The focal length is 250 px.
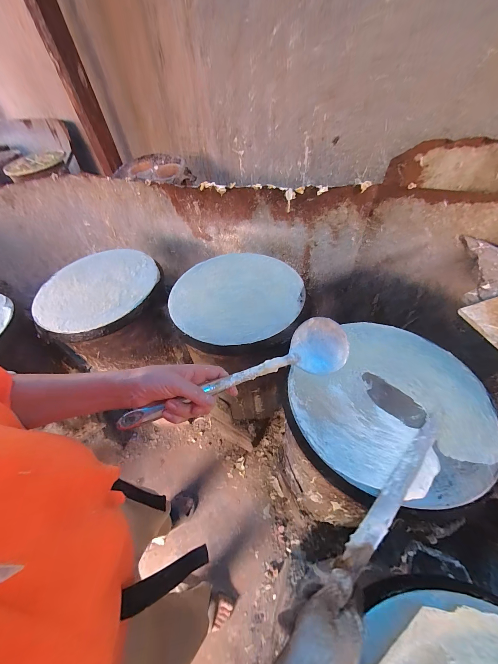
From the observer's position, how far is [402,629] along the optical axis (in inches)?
11.32

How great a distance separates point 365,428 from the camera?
0.44 m

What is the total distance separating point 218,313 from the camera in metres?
0.64

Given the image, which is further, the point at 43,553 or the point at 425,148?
the point at 425,148

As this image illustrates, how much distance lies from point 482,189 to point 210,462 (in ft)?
4.54

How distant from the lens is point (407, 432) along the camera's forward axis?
0.43m

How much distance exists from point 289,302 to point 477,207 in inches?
20.49

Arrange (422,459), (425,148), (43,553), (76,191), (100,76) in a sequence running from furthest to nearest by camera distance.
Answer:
(100,76) → (76,191) → (425,148) → (422,459) → (43,553)

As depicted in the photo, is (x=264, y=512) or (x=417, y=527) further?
(x=264, y=512)

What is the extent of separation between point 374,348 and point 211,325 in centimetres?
38.4

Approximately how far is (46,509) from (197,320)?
0.47 m

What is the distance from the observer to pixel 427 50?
627mm

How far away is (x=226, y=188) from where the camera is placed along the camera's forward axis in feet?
2.63

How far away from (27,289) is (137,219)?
2.411 feet

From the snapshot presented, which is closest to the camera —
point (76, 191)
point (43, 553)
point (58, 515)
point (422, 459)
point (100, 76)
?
point (43, 553)

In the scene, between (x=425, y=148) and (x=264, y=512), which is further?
(x=264, y=512)

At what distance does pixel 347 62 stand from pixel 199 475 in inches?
62.92

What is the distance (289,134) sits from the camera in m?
0.95

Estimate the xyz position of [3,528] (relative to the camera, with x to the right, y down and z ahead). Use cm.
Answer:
(-16.3, 13.0, 16.4)

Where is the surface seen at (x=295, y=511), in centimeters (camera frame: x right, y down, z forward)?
(19.5, 75.4, 104.4)

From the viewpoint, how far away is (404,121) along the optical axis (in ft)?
2.40

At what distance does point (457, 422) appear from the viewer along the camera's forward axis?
1.436ft

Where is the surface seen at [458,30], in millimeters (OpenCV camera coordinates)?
(499, -718, 589)
